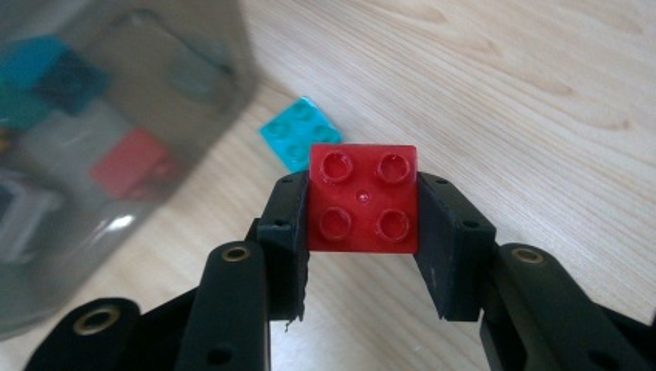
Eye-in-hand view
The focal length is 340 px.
[request] What is the distance between the camera and the teal brick near <302, 133>? Report lengths in cm. Roughly is fine. Number only.
[reply] 17
[request] What is the distance between the camera and the red brick near <361, 198>? Report lengths in cm. Roughly is fine. Number only.
[reply] 10
[request] What is the distance between the camera and the point at <147, 223>? Report lengths in cm. Roughly is fine. Number only.
[reply] 18
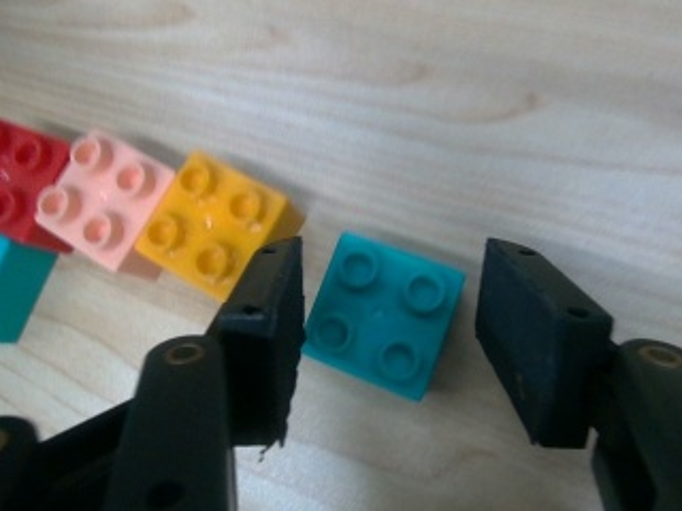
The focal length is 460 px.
[request] What is the distance between the camera and the small teal plastic block near <384, 316>? Report lengths in cm. Roughly is fine. Number only.
[reply] 11
[request] What is the distance between the camera and the yellow plastic block near <216, 226>? Report lengths in cm. Roughly is fine. Number only.
[reply] 12
[request] What is the distance between the camera and the point at <661, 184>? Report lengths in cm. Roughly is fine. Number only.
[reply] 12
